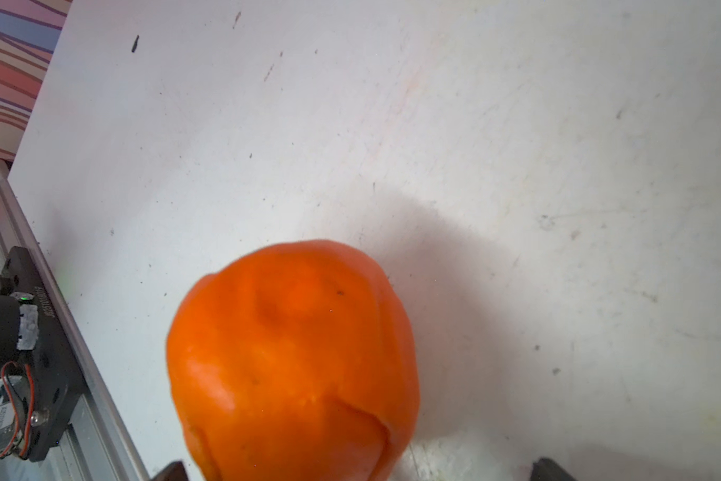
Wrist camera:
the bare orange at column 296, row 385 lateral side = left
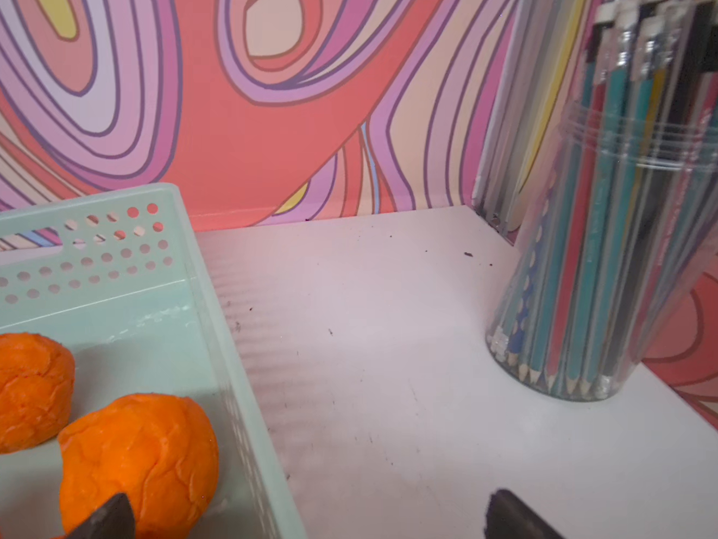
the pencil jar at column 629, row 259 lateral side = right
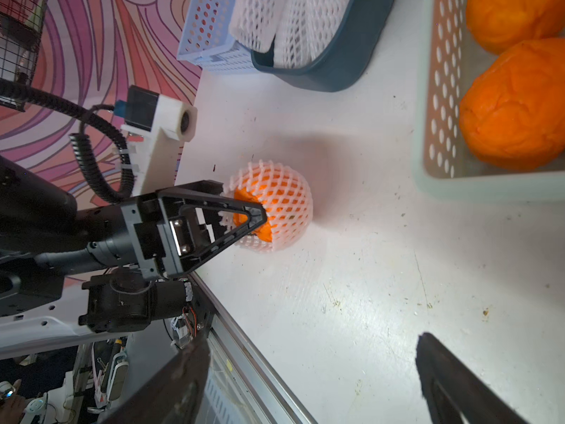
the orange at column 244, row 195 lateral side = left
